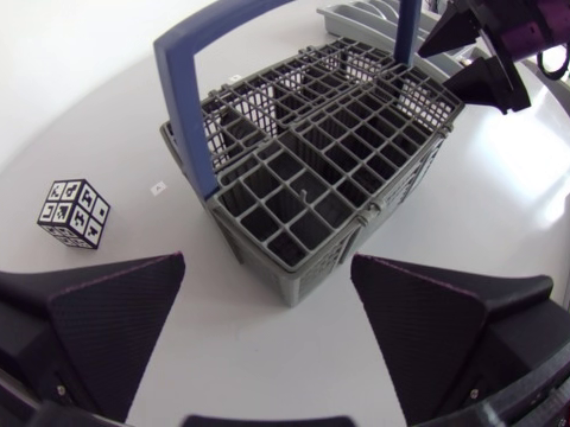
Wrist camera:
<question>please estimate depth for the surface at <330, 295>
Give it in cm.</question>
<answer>From the viewpoint of this photo, the surface at <330, 295> is 23.4 centimetres away.</answer>
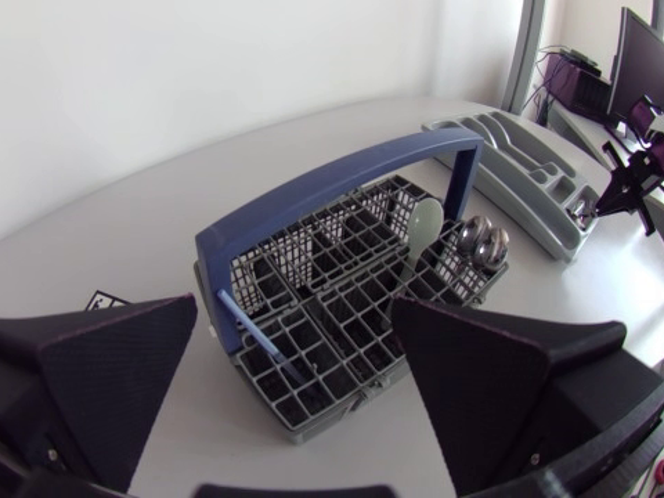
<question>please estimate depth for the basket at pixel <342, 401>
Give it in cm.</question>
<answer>From the viewpoint of this photo, the basket at pixel <342, 401> is 16.5 centimetres away.</answer>
